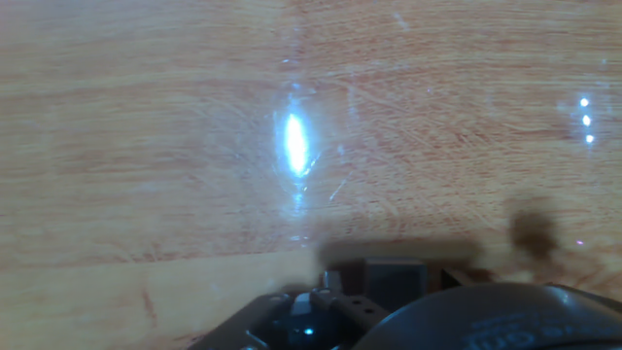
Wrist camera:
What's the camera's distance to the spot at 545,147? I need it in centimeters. 26.1 centimeters
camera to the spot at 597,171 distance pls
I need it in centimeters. 26.1 centimeters
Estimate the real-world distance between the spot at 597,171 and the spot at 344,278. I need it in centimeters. 16.2 centimeters
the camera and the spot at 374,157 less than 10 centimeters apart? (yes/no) no
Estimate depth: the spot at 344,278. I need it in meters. 0.257 meters
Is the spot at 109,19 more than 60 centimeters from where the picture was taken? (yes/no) no
